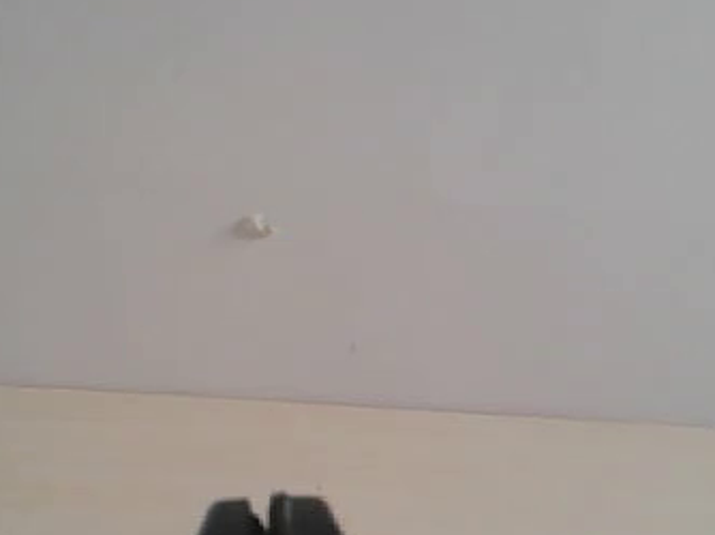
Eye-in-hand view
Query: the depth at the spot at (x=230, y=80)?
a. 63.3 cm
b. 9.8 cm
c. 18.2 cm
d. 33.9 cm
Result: a
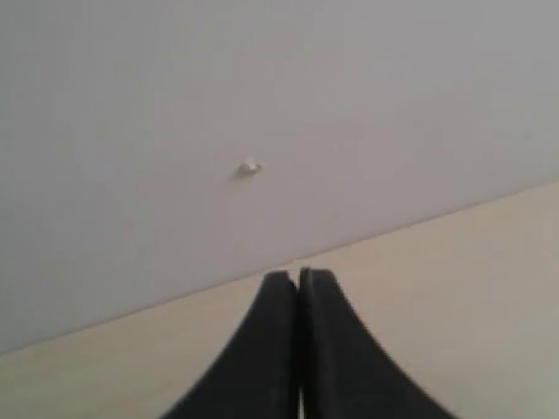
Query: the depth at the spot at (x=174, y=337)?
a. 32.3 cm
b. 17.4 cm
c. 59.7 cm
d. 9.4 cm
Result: c
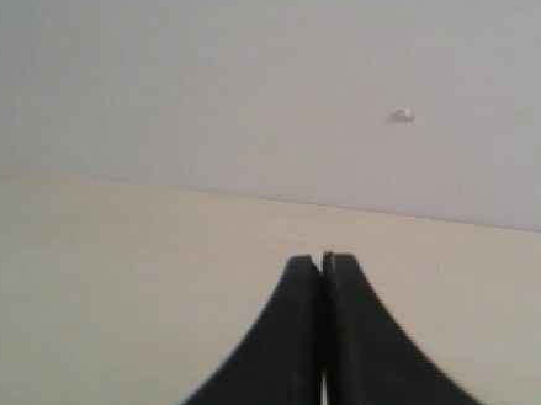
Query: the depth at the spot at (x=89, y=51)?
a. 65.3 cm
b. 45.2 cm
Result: a
